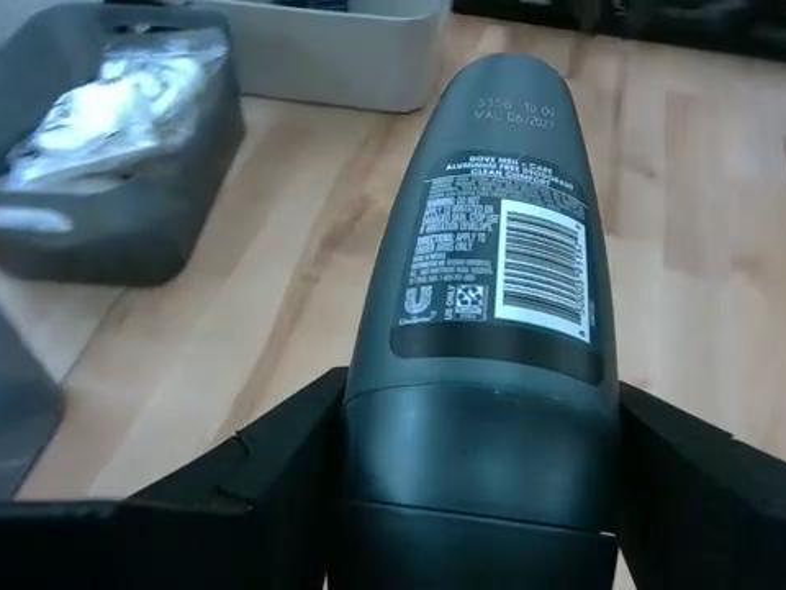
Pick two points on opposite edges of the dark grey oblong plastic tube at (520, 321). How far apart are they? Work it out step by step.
Actual size: about 3.7 cm
Opposite edges: (362, 320), (611, 323)
Size in pixels = sqrt((611 - 362)^2 + (323 - 320)^2) = 249 px
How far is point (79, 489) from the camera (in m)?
0.248
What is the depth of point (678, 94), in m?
0.462
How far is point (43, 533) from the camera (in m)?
0.035
